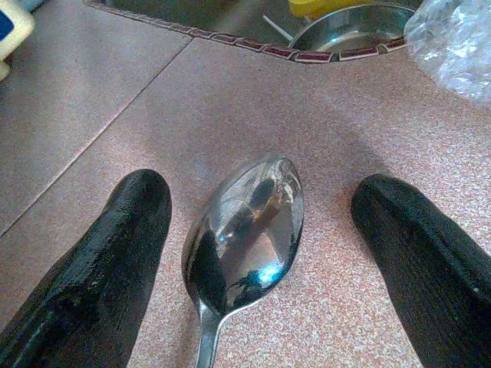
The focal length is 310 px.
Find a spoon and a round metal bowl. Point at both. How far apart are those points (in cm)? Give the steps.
Spoon: at (268, 208), depth ≈ 10.9 cm
Round metal bowl: at (365, 26), depth ≈ 34.4 cm
Gap across the image ≈ 22.2 cm
Depth gap = 34.4 - 10.9 = 23.5 cm
Total distance = √(gap across the image² + depth gap²) = √(22.2² + 23.5²) = 32.3 cm
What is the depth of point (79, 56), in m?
0.224
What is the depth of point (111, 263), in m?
0.062
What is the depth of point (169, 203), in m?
0.099
